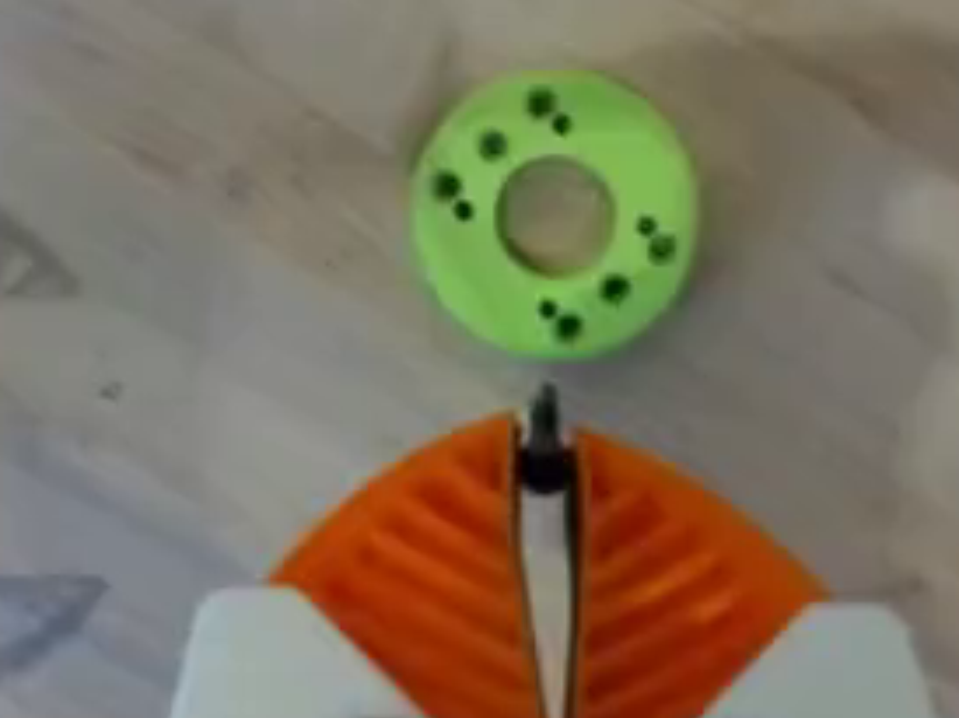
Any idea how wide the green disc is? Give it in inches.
3.4 inches

